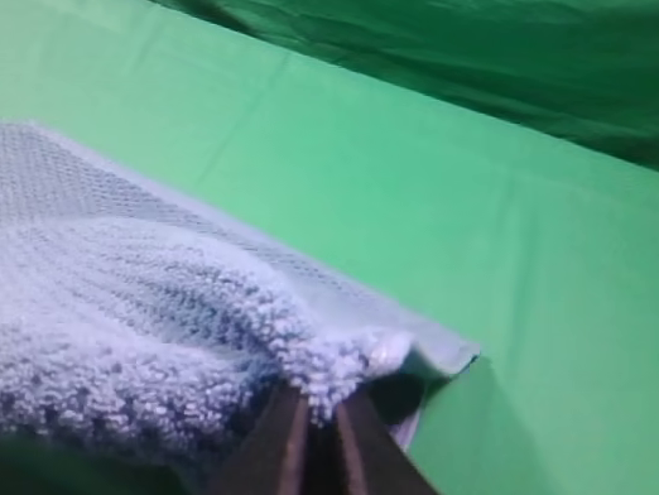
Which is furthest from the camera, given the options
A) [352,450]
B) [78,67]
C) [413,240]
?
[78,67]

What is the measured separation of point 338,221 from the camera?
0.474 metres

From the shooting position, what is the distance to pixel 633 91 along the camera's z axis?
47.2cm

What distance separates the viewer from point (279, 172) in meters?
0.500

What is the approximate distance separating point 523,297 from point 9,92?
0.463 metres

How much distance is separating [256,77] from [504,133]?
22.2 cm

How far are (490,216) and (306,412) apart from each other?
1.314 ft

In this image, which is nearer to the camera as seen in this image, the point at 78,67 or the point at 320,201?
the point at 320,201

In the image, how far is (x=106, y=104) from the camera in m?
0.540

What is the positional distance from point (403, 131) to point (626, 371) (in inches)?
9.80

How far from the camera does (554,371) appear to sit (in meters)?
0.410

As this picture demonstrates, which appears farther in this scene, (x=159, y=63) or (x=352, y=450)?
(x=159, y=63)

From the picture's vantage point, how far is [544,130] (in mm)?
539

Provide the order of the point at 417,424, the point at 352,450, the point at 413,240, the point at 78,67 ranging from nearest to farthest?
the point at 352,450
the point at 417,424
the point at 413,240
the point at 78,67

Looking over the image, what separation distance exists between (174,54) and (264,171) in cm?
16.5

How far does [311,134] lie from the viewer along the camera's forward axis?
20.59 inches

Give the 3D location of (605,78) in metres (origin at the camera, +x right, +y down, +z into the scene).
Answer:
(0.207, -0.127, 0.476)

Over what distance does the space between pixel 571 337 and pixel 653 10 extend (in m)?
0.224

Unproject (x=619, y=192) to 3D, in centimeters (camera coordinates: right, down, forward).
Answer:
(22.5, -4.3, 49.2)

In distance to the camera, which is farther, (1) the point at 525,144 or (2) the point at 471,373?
(1) the point at 525,144

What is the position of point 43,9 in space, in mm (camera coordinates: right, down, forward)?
(-280, -233, 609)

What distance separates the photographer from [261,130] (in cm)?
52.5

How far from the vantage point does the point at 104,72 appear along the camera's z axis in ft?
1.844
